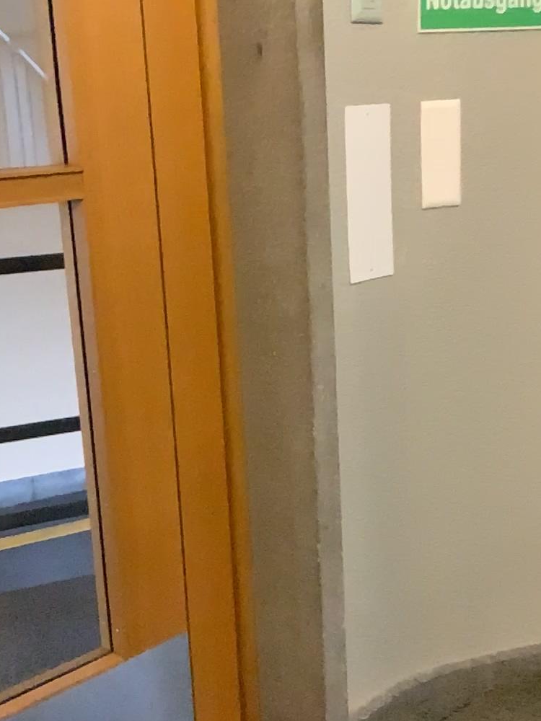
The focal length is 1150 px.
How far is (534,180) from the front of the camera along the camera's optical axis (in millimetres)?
2382

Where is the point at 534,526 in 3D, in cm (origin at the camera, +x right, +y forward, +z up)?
(59, 256, -37)

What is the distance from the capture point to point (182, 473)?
7.21ft

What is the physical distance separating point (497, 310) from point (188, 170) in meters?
0.74

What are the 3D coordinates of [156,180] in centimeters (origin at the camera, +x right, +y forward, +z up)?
(-20, 207, 32)

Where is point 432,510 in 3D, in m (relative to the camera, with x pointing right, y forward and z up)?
(0.35, 2.46, -0.32)

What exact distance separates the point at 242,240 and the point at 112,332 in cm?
30

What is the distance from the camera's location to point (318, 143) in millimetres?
2102

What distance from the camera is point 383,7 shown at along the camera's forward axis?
86.1 inches

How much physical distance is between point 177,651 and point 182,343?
2.00ft

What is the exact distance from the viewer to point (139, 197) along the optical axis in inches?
79.1

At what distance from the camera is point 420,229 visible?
2311mm

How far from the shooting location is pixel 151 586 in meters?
2.20

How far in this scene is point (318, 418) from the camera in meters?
2.17

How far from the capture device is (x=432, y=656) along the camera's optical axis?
2.54 m
